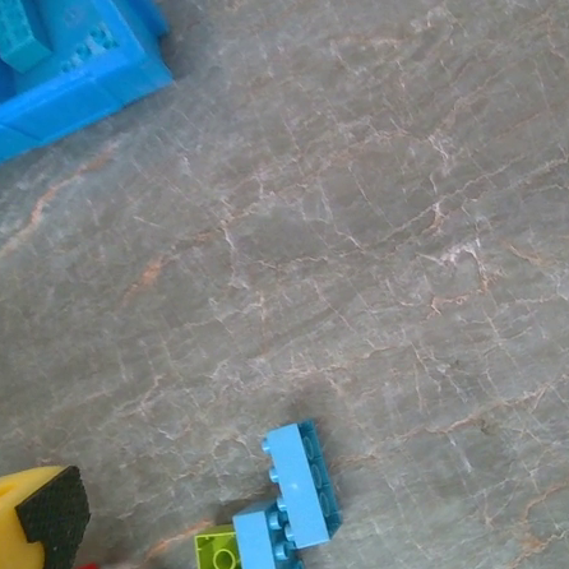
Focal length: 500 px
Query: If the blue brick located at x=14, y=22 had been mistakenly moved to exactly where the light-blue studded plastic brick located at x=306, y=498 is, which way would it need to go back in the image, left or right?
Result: left
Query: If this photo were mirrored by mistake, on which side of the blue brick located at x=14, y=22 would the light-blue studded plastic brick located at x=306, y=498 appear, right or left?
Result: left
